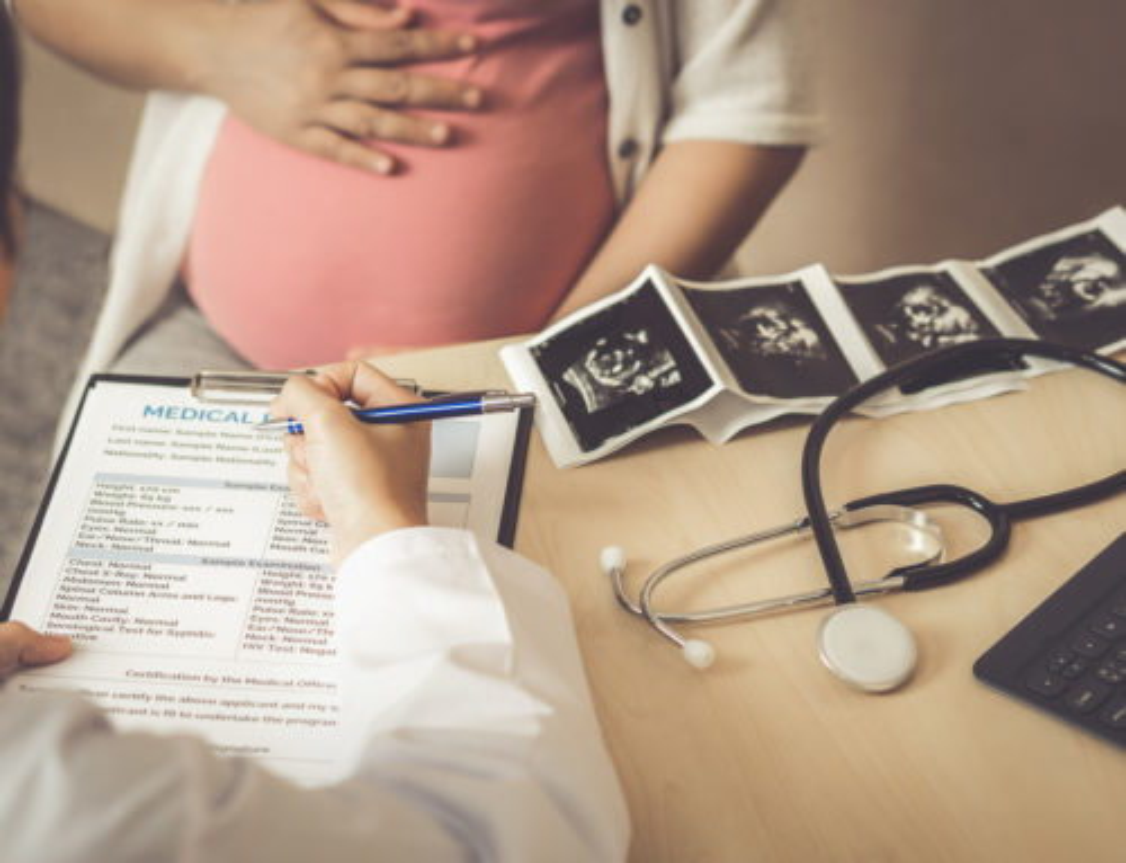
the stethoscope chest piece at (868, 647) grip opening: 0.044 m
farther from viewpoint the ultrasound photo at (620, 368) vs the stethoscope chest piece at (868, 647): the ultrasound photo
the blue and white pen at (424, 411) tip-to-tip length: 0.131 m
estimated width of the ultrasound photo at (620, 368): 0.074 m
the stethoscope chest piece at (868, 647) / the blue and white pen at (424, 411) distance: 0.224 m
